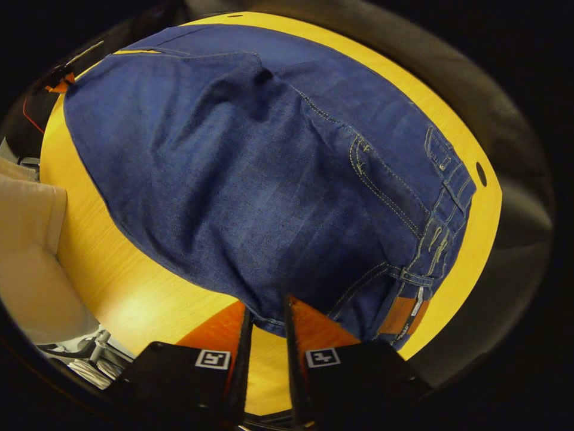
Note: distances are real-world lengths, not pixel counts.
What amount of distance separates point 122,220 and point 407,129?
311 millimetres

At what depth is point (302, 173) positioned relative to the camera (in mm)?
145

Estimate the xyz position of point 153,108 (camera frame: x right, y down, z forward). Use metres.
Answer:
(-0.135, -0.130, 0.133)

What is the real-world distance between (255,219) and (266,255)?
31 millimetres

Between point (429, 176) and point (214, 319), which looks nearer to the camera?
point (214, 319)

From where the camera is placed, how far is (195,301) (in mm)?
131

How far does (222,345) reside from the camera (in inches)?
2.80

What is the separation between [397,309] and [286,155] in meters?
0.187

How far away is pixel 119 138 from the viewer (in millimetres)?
126

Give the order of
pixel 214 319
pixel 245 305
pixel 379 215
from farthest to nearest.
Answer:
pixel 379 215 → pixel 245 305 → pixel 214 319

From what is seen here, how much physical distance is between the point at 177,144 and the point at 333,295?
19.2cm

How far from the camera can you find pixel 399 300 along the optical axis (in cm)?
13.9

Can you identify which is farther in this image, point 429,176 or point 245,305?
point 429,176

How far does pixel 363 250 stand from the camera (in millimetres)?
143

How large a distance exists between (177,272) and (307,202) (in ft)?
0.391

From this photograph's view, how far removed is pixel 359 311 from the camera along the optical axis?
5.36 inches

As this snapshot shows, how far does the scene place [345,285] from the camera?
138 millimetres

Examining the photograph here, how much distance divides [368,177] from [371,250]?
69 millimetres

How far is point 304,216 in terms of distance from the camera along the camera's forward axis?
141mm

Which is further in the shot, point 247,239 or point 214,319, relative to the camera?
point 247,239

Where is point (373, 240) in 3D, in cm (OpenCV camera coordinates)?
(7.2, 2.3, 14.5)

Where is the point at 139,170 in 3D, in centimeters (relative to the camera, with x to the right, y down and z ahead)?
(-13.3, -4.8, 13.1)

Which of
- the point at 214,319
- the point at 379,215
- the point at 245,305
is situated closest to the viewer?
the point at 214,319
